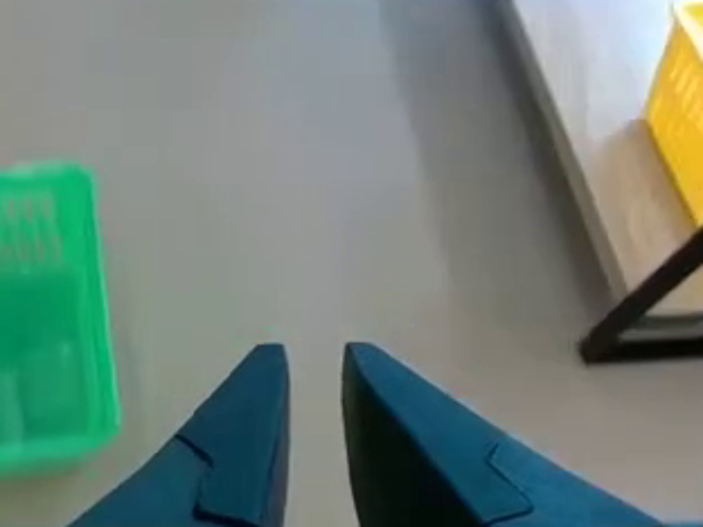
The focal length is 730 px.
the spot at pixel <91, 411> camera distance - 10.6 inches
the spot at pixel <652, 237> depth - 13.1 inches
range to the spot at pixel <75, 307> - 11.8 inches
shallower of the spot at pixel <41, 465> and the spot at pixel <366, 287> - The spot at pixel <41, 465>
